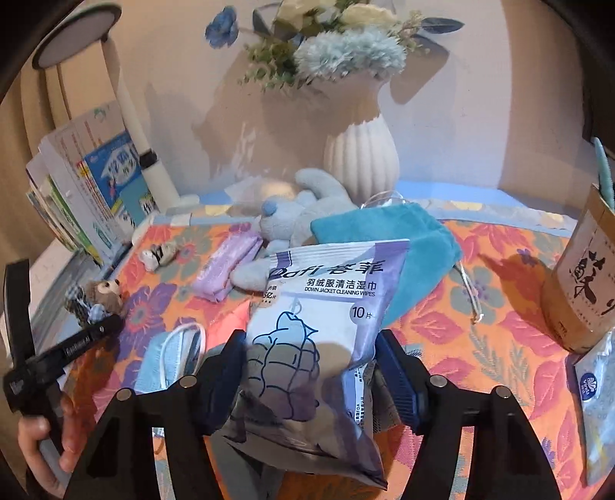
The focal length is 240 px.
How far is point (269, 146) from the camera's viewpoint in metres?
0.347

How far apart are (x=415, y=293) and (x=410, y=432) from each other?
10.6cm

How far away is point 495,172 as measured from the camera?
27.7cm

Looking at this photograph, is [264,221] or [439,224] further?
[264,221]

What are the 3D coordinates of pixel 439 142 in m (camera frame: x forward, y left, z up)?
(0.278, -0.193, 0.195)

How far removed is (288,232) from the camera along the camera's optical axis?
0.723ft

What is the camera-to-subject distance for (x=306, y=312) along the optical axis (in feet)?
0.358

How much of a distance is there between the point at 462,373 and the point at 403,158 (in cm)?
30.8

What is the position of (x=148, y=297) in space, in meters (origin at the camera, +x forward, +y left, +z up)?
(0.243, 0.201, -0.031)

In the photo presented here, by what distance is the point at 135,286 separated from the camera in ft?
0.848

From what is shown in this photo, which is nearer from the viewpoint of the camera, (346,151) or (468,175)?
(346,151)

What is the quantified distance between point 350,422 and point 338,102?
26.9 centimetres

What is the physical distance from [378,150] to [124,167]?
1.497 feet

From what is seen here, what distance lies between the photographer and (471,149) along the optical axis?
0.876ft

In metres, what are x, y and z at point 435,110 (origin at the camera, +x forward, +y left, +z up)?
(0.244, -0.177, 0.231)

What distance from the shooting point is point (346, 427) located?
79 mm

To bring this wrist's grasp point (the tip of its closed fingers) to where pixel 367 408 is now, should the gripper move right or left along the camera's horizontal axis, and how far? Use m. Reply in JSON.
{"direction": "right", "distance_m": 0.023}

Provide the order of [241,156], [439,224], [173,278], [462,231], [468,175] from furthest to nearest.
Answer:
1. [241,156]
2. [468,175]
3. [173,278]
4. [462,231]
5. [439,224]

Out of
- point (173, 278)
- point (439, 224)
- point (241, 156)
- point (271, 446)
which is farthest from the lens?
point (241, 156)

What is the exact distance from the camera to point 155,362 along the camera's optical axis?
150 mm

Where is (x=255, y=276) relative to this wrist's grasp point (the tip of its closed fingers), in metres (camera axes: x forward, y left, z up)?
(0.075, 0.049, 0.033)

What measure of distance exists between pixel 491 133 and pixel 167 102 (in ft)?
1.803

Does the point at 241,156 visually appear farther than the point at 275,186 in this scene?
Yes

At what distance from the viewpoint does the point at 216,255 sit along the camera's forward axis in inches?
9.29

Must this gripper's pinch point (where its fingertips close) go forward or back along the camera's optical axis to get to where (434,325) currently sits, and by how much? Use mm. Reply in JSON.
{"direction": "forward", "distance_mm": 35}

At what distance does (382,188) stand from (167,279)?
11.00 inches

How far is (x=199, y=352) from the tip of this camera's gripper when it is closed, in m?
0.087
